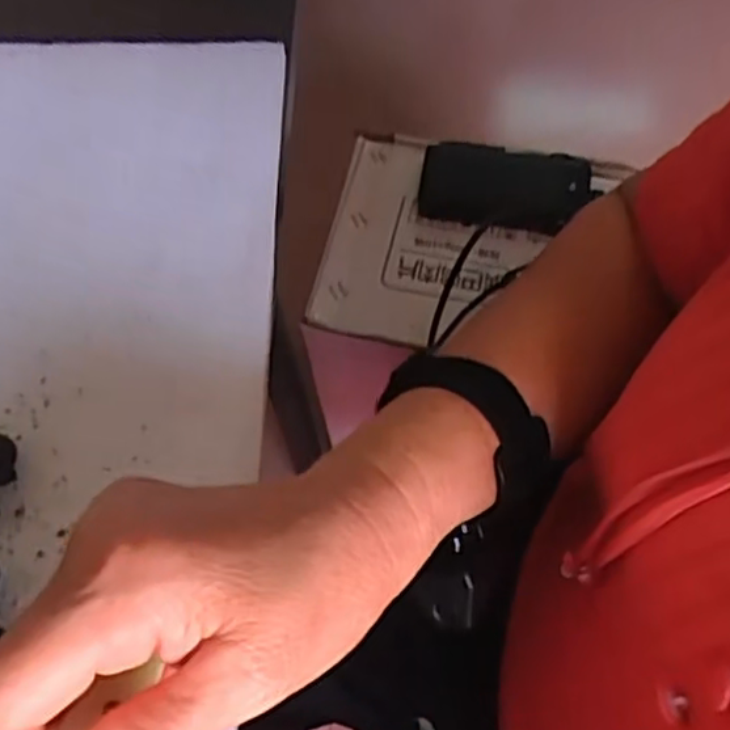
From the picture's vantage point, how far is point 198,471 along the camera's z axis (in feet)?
1.082

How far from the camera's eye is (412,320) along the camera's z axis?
72.6 cm

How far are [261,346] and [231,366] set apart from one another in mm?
15

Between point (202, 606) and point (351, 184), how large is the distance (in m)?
0.627

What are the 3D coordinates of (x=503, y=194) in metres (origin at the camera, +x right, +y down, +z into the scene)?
(0.129, -0.154, 0.757)

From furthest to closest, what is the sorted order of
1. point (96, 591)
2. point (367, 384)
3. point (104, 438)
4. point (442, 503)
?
1. point (367, 384)
2. point (104, 438)
3. point (442, 503)
4. point (96, 591)

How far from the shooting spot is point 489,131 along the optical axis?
282.9cm

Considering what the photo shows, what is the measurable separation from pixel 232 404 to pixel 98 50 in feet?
0.682

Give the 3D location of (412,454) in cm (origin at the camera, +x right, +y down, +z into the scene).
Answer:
(1.6, 3.0, 27.7)

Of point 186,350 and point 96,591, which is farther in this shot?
point 186,350

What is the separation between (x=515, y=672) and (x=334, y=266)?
1.441ft

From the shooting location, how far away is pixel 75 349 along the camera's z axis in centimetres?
34.8

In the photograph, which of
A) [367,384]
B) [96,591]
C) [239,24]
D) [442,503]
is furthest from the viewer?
[367,384]

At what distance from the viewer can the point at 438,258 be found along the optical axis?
2.477 ft

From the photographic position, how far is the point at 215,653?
21.5cm

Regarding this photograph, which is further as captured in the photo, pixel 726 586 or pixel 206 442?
pixel 206 442

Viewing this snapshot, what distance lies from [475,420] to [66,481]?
15.5cm

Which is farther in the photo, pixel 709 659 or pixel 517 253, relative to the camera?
pixel 517 253

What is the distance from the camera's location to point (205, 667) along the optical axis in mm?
215

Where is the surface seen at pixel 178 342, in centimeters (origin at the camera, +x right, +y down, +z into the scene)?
(-7.5, -0.8, 35.3)

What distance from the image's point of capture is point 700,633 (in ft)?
0.734

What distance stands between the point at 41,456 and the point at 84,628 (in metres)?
0.134

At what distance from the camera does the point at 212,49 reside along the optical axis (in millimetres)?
437
